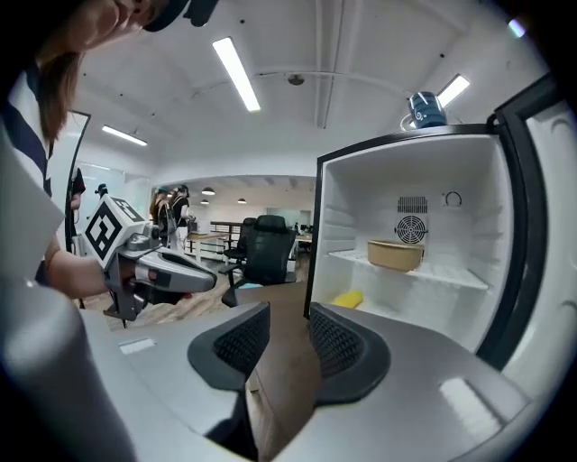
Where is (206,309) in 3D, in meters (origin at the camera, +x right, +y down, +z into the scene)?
(-1.041, 0.985, 1.428)

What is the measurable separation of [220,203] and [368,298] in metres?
5.393

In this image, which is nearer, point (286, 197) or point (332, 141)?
point (332, 141)

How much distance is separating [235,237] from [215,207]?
2166 mm

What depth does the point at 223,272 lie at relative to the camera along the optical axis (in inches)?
41.47

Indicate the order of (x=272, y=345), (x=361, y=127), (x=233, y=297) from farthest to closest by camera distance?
(x=361, y=127), (x=233, y=297), (x=272, y=345)

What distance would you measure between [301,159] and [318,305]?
335.2 cm

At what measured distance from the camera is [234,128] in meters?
2.715

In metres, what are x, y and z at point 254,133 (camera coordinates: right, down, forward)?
(-0.812, -2.357, 2.798)

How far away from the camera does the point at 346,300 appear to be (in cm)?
34.4

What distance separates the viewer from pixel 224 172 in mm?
2995

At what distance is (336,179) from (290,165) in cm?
294.9

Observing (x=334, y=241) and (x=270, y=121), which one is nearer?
(x=334, y=241)

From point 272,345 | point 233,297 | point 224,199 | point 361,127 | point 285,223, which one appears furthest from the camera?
point 224,199

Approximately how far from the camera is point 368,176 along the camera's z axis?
1.128ft

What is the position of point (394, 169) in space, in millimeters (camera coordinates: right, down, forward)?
(266, -158, 275)

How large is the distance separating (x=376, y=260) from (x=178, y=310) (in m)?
2.036

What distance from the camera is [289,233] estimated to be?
139.8 centimetres

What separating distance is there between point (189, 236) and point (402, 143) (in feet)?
9.456

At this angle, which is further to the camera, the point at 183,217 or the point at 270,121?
the point at 270,121

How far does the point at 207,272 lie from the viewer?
0.174m

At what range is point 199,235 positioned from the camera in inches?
91.92

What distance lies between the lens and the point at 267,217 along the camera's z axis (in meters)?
1.463
